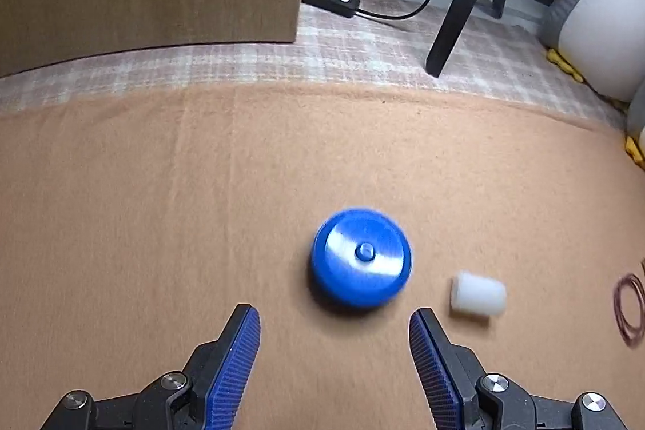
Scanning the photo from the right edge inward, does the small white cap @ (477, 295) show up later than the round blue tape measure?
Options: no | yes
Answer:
no
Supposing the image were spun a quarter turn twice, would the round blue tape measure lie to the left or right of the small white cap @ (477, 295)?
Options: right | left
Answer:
right
